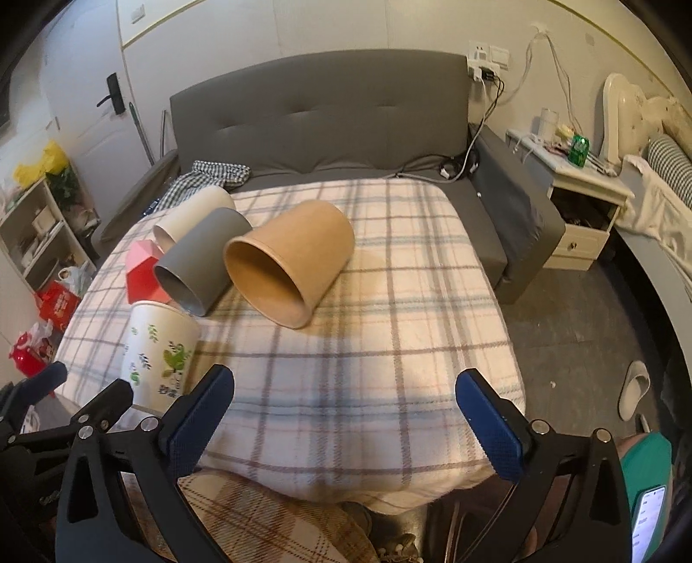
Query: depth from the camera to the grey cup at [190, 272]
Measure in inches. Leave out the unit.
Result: 8.0
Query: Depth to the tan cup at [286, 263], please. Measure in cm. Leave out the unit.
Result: 17.2
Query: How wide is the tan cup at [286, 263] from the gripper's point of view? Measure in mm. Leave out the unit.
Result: 73
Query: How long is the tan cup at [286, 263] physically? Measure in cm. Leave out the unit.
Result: 11.4
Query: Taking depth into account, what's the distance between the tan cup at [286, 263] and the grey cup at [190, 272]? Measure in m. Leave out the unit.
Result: 0.100
